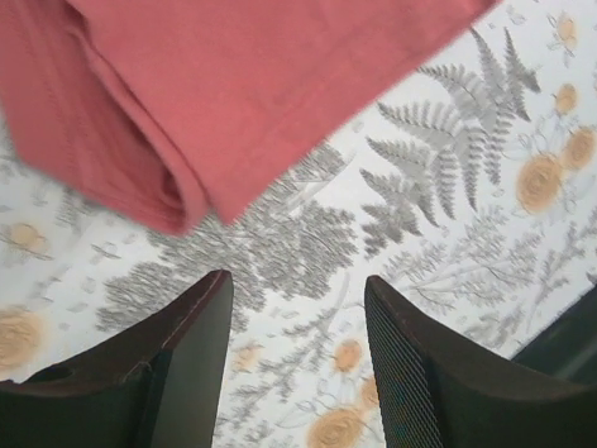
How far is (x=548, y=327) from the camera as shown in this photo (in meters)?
0.380

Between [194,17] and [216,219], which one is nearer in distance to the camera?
[194,17]

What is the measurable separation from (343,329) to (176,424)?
221 millimetres

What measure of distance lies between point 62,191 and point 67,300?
0.172 ft

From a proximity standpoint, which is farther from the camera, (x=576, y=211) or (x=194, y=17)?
(x=576, y=211)

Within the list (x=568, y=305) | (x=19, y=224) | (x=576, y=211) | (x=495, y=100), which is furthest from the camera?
(x=568, y=305)

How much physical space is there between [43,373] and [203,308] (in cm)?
4.1

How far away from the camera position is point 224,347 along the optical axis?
0.142 meters

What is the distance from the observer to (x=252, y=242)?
263mm

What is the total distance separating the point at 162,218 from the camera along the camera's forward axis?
22.7cm

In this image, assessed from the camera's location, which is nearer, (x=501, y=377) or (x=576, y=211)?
(x=501, y=377)

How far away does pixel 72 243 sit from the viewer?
22.8 centimetres

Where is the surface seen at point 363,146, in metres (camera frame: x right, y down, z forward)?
(0.036, -0.043, 0.275)

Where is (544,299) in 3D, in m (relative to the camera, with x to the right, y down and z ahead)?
(0.185, 0.056, 0.370)

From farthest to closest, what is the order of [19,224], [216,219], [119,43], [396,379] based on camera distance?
1. [216,219]
2. [19,224]
3. [119,43]
4. [396,379]

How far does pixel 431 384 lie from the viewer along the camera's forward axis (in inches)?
2.89

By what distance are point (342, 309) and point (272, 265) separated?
5.6 cm

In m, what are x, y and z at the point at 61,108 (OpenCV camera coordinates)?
(-0.098, -0.048, 0.205)

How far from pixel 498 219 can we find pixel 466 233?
2.8 centimetres

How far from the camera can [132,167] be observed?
8.57 inches

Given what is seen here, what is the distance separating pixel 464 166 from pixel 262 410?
0.632 ft

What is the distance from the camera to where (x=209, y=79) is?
0.210 meters

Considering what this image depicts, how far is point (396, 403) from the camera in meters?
0.098
